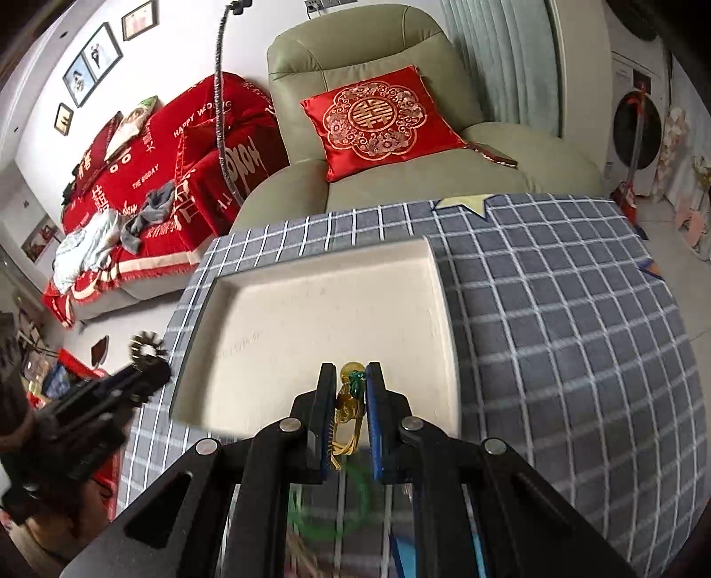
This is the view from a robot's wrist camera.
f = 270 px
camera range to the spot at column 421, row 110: 640mm.
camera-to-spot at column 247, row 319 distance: 332mm.
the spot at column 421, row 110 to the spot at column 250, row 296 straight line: 718mm.
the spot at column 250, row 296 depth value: 356mm.
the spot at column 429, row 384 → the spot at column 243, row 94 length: 1515mm.
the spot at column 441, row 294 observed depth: 240mm.
